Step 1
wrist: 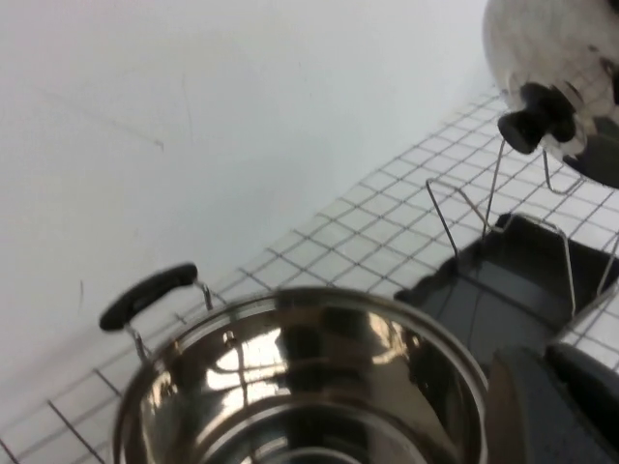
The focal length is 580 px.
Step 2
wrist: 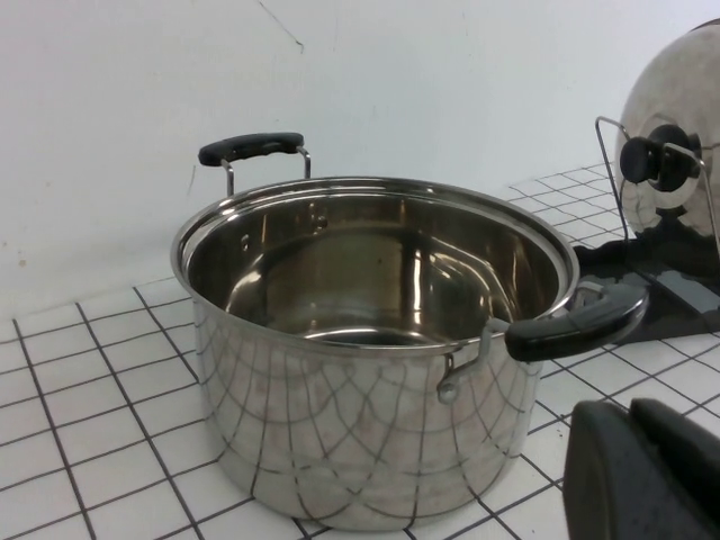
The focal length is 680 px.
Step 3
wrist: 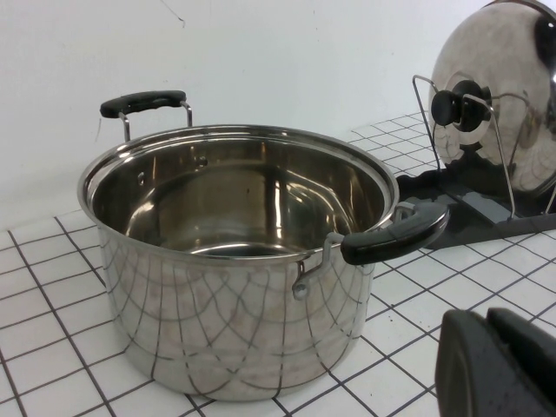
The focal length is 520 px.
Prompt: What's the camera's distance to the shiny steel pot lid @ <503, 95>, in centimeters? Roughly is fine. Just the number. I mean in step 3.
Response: 53

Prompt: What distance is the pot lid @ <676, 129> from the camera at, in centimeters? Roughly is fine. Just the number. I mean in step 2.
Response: 55

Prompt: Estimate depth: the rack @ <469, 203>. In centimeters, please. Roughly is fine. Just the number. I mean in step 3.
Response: 63

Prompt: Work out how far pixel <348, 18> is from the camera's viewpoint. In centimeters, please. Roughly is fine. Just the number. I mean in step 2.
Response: 62

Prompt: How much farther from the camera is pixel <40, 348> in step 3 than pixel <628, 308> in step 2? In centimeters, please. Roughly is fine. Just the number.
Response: 13

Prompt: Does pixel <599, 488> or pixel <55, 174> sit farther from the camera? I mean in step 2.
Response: pixel <55, 174>

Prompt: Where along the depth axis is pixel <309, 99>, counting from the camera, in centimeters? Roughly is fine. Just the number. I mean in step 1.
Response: 67

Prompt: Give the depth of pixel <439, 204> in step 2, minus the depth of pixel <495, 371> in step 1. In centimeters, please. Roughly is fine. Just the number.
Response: 37

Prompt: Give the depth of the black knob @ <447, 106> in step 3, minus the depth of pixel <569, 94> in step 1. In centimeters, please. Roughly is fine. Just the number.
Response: 18

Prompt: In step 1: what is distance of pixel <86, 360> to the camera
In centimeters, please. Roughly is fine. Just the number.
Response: 56

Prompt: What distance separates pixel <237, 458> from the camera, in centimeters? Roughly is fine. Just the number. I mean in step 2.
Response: 38

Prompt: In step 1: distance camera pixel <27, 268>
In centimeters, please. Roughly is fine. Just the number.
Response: 48

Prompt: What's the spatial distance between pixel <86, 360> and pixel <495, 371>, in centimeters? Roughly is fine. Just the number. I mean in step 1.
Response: 53

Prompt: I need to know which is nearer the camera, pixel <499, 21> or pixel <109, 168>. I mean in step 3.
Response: pixel <109, 168>

